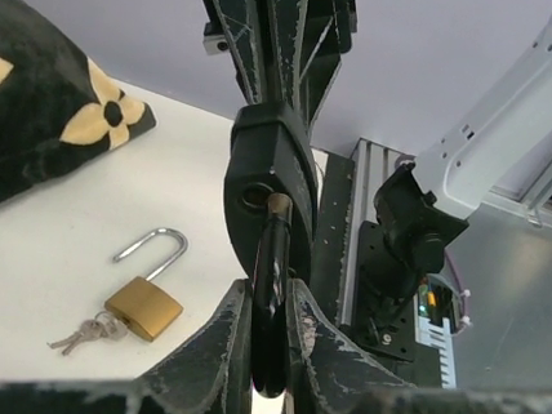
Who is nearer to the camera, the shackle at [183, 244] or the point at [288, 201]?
point at [288, 201]
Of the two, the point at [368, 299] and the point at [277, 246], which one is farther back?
point at [368, 299]
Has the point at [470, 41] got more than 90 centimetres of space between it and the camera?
no
